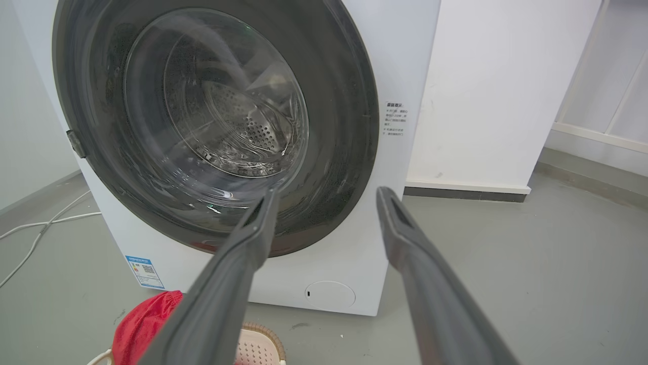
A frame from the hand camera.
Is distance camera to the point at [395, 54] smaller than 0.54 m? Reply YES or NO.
YES
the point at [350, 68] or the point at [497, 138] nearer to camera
Closer: the point at [350, 68]
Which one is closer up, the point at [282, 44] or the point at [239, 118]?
Should be the point at [282, 44].
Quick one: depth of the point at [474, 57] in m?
It's 0.709 m away.
